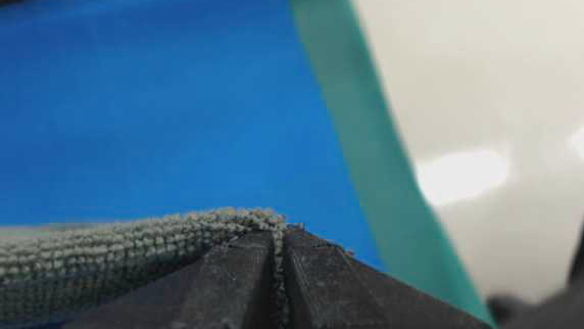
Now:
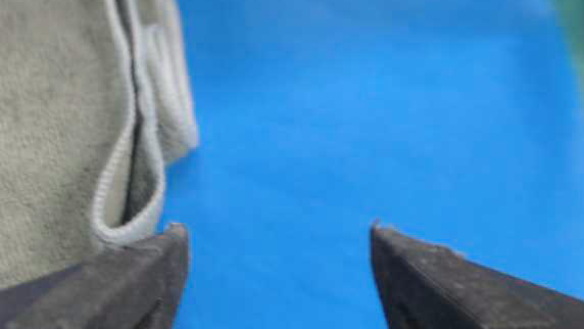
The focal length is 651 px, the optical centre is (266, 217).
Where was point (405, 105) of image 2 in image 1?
out of view
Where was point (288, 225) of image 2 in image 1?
out of view
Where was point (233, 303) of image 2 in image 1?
out of view
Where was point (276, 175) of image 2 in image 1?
out of view
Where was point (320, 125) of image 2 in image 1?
out of view
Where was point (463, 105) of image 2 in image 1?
out of view
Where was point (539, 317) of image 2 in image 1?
on the gripper
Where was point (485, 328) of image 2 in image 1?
on the gripper
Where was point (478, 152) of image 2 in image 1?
out of view
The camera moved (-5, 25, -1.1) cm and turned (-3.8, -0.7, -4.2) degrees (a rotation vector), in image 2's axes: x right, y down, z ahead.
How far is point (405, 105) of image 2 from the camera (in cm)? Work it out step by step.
Same point in image 1: out of view, so can't triangulate
Depth ≈ 28.6 cm
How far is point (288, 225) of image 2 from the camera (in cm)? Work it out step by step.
Same point in image 1: out of view, so can't triangulate
Depth ≈ 27.2 cm
